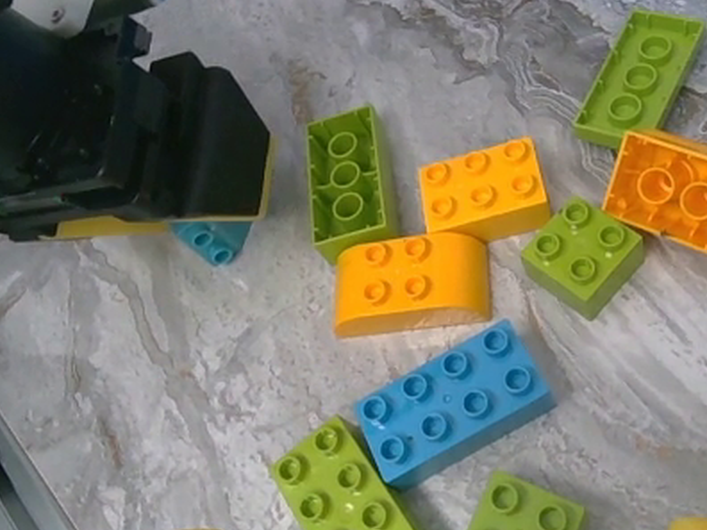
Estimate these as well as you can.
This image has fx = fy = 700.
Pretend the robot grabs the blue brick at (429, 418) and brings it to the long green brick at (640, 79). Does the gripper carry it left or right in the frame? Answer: right
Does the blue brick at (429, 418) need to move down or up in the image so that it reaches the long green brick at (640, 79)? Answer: up
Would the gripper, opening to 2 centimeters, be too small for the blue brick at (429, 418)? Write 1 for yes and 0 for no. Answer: 1
